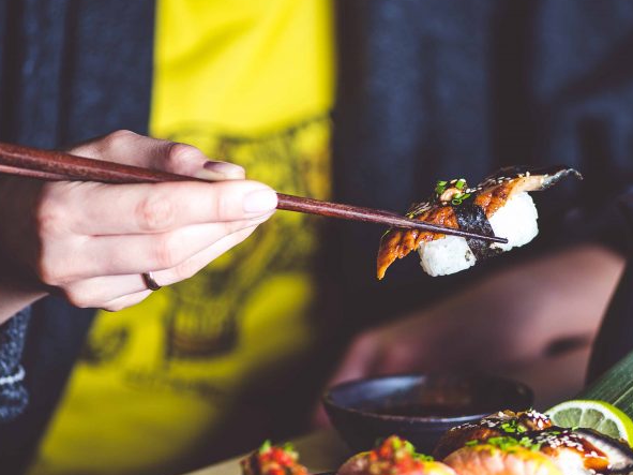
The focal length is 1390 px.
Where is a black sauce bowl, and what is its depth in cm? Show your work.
Position in the image: (417, 405)
Endpoints: (329, 414), (530, 395)
Apparent size = √((530 − 329)² + (414 − 395)²) = 202 px
Physical size ≈ 9.0 cm
Distance = focal length × physical size / apparent size = 1390 × 9.0 / 202 = 61.9 cm
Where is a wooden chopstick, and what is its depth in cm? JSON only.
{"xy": [130, 174], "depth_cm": 50.4}
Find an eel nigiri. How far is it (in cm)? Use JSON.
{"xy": [553, 446], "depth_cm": 52.8}
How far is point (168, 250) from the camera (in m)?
0.508
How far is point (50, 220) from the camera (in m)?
0.507
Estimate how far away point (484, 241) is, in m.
0.586
